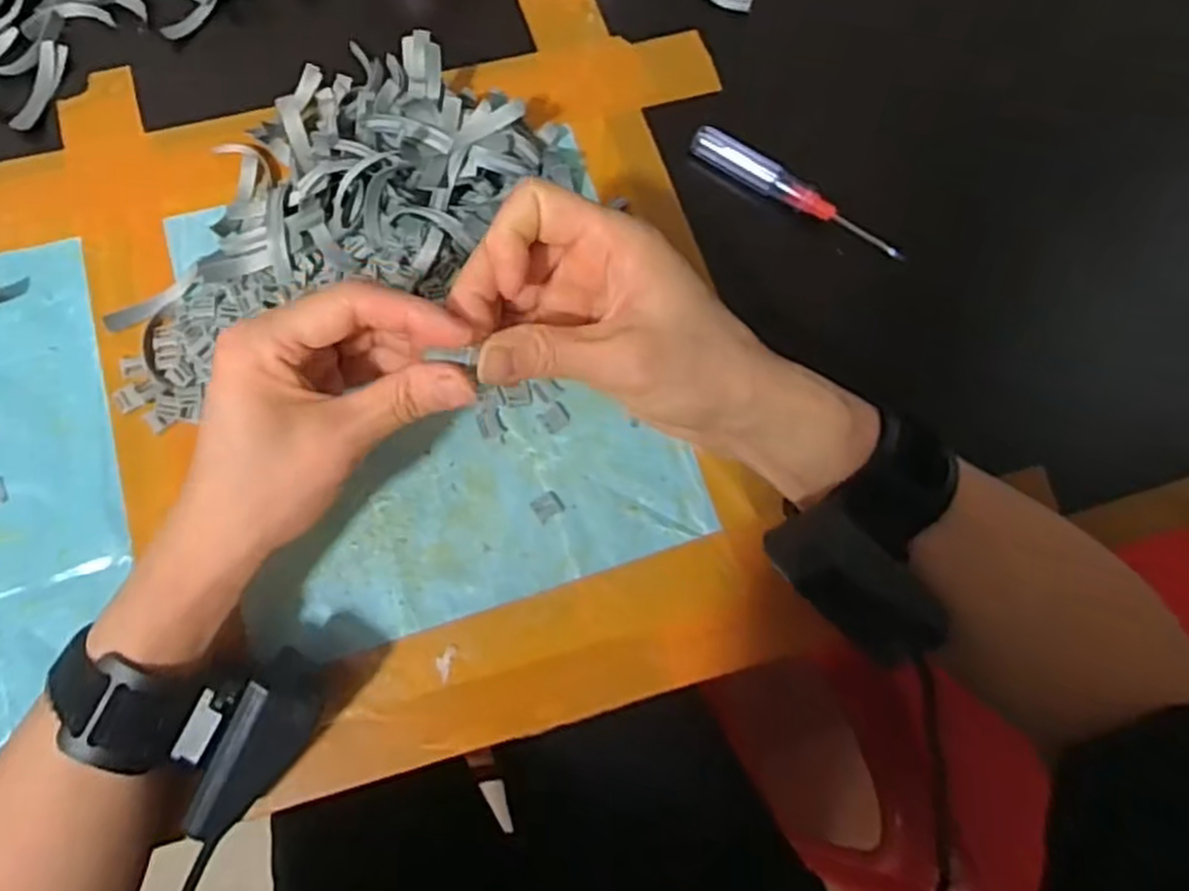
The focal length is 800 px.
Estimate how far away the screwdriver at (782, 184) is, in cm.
41.8
